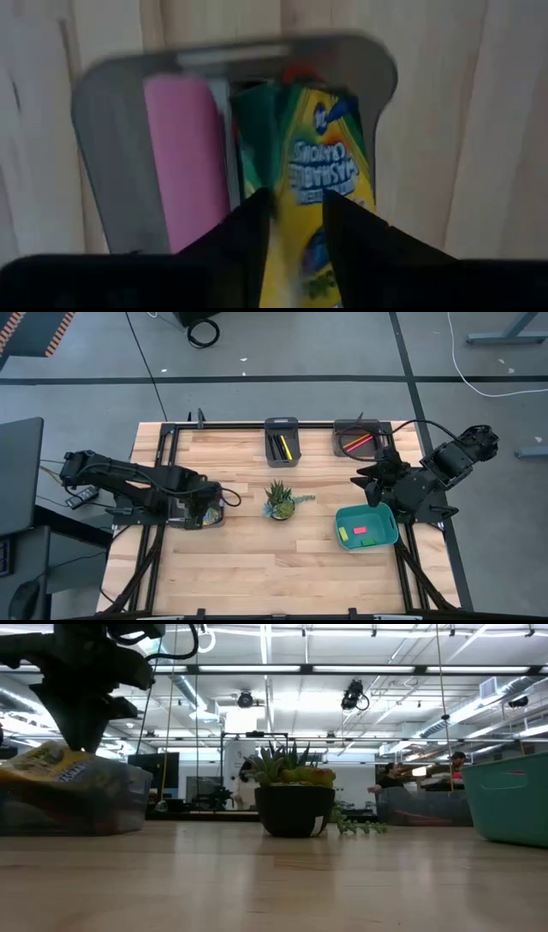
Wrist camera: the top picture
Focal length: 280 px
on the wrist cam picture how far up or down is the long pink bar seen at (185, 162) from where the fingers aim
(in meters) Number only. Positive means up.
0.013
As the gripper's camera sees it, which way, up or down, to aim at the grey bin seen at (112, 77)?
up
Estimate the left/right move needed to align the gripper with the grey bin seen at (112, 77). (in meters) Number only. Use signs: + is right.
-0.123
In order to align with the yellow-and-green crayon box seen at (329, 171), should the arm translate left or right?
right
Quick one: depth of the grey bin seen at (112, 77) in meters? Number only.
0.189
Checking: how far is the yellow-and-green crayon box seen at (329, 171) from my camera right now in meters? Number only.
0.117
